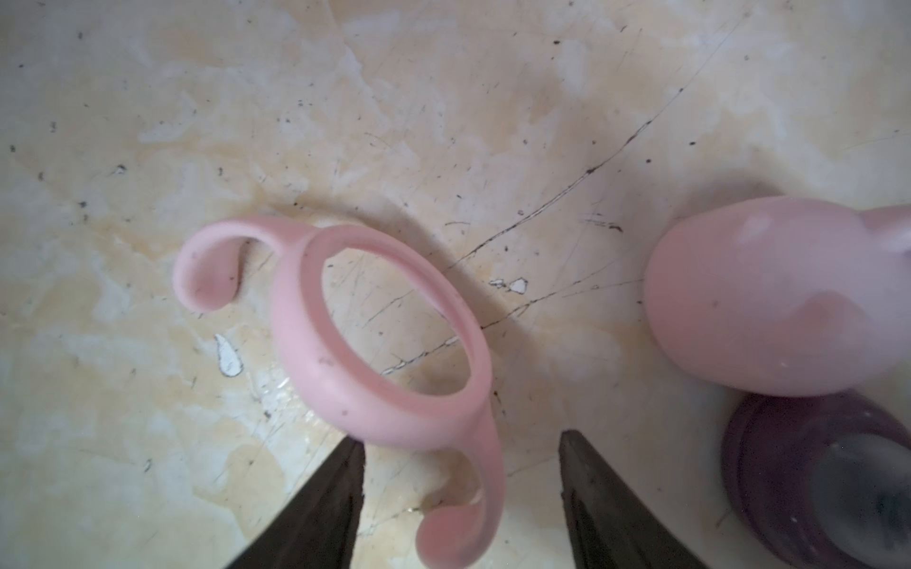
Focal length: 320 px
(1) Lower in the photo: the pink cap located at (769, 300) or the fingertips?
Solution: the fingertips
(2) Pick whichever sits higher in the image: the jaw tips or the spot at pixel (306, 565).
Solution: the jaw tips
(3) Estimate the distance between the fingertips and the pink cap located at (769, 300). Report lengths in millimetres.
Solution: 101mm
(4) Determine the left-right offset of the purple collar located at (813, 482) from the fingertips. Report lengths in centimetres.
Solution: right: 12.4cm
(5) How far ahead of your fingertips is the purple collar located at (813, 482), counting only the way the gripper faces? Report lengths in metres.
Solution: 0.009m
